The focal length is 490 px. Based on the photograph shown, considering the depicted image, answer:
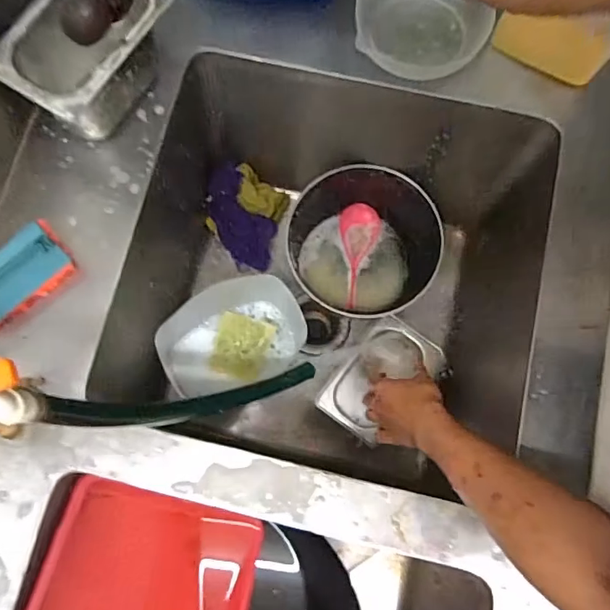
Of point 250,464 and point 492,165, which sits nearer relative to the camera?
point 250,464

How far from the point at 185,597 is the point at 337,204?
2.089 ft

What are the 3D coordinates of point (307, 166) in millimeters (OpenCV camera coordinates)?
(2, -219, 803)

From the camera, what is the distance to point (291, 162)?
0.802 metres

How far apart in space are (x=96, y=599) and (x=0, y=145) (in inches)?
22.94

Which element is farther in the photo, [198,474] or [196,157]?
[196,157]

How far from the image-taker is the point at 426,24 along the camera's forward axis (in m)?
0.628

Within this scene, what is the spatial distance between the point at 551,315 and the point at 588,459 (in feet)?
0.542

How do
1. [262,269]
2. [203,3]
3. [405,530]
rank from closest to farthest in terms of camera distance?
[405,530], [203,3], [262,269]

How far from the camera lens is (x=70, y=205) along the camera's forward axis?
1.847 ft

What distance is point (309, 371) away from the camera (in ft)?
1.876

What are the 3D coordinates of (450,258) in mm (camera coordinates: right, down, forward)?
(254, -79, 882)

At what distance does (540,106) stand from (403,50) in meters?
0.174

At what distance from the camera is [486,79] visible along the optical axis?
62.2 centimetres

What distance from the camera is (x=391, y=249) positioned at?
874 mm

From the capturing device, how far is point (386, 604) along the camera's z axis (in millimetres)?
777

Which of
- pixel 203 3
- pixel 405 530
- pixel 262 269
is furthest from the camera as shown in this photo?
pixel 262 269

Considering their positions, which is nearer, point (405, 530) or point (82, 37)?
point (405, 530)

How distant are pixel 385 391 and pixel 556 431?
0.183 meters

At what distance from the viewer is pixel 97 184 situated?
0.571 meters

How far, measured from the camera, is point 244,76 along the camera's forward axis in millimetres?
639

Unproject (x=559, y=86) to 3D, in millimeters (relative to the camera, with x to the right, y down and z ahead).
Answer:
(298, -254, 615)

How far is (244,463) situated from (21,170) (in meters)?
0.412
